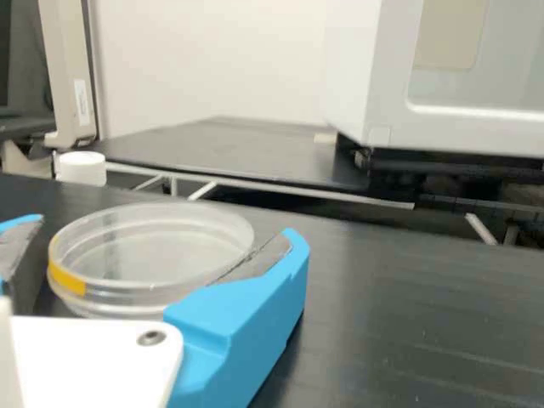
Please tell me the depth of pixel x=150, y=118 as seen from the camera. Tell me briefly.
Approximately 110.9 cm.
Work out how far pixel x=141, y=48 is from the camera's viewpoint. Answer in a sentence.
Its depth is about 104.9 cm.
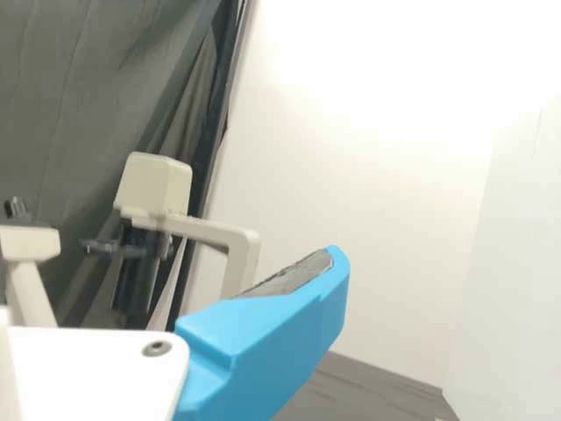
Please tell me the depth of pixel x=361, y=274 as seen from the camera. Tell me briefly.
Approximately 112.1 cm.
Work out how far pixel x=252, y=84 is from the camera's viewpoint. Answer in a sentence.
Its depth is about 125.7 cm.
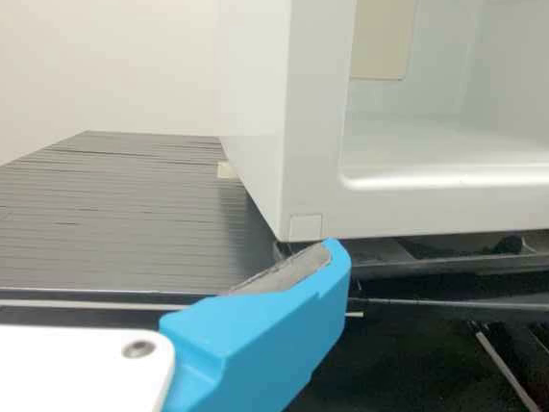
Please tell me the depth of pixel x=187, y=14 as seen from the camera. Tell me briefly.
Approximately 86.0 cm.
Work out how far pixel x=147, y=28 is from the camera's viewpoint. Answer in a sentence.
Its depth is about 86.7 cm.
